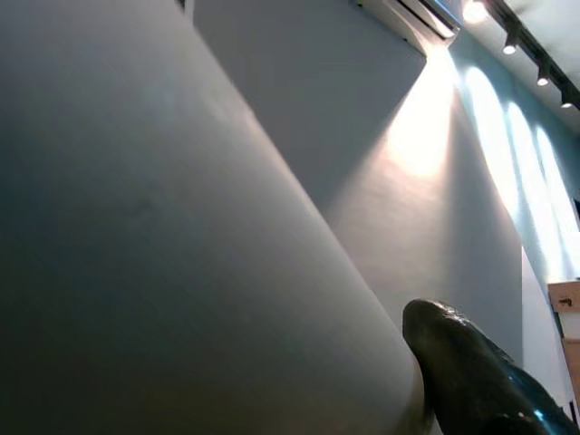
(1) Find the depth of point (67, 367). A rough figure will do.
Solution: 5 centimetres
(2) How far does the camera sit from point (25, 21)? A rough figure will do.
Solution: 6 centimetres
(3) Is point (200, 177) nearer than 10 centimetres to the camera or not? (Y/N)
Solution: Y
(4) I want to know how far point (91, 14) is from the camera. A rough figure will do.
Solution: 6 centimetres
